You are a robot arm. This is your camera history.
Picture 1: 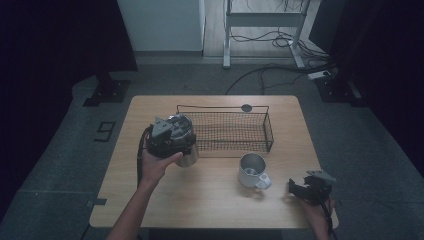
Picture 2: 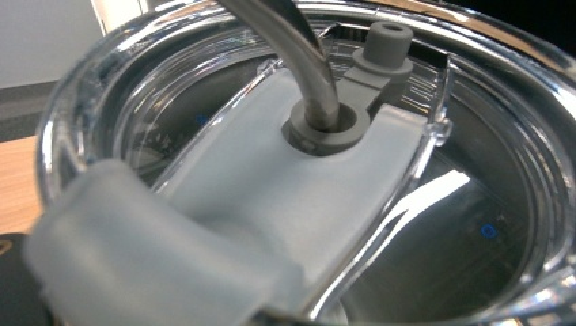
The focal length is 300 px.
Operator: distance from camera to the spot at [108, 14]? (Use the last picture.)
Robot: 1.5 m
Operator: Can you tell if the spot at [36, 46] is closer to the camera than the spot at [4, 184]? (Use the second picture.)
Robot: no
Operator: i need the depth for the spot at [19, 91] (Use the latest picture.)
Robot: 1.5 m
